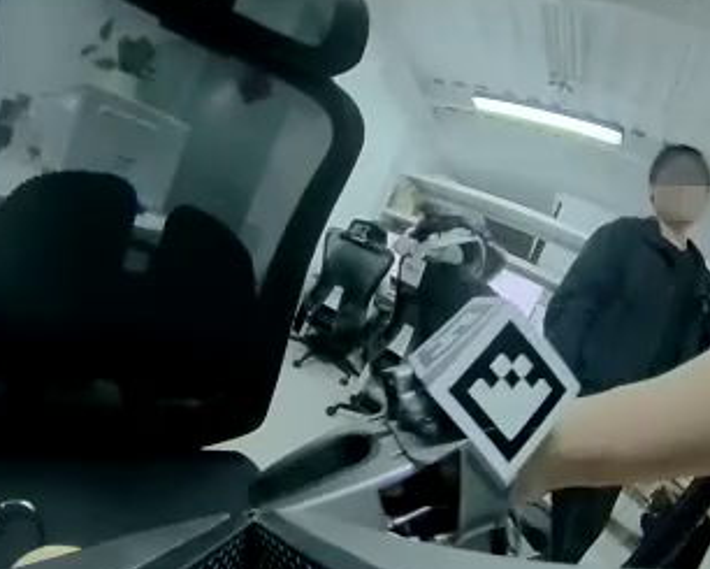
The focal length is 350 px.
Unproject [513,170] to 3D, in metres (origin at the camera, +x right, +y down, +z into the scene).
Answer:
(1.736, -1.213, 3.842)

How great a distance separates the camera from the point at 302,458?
0.22 meters

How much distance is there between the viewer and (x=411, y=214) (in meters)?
3.48

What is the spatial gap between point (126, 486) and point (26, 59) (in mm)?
465

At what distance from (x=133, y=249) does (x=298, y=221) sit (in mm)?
221

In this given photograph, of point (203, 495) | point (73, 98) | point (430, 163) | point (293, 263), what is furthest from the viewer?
point (430, 163)

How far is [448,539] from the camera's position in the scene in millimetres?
175

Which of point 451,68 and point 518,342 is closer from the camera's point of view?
point 518,342

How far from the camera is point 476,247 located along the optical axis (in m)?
1.65

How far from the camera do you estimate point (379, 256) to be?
2154 mm

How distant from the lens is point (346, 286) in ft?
7.41

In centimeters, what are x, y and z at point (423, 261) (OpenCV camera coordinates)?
(31.2, -10.6, 166.8)

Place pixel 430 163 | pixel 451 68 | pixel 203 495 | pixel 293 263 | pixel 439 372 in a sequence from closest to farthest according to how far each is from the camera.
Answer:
1. pixel 439 372
2. pixel 203 495
3. pixel 293 263
4. pixel 451 68
5. pixel 430 163

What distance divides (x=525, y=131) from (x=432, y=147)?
0.98m

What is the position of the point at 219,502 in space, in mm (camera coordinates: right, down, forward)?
(-154, 273, 359)

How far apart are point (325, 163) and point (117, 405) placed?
416 millimetres

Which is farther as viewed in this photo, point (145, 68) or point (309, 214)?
point (309, 214)

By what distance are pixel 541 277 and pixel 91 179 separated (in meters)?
2.89

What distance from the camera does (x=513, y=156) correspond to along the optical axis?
3.70m

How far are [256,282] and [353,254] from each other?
1.84 m

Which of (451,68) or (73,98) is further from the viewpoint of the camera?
(451,68)

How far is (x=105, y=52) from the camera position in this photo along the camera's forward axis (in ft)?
0.84

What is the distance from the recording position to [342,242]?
7.691 feet
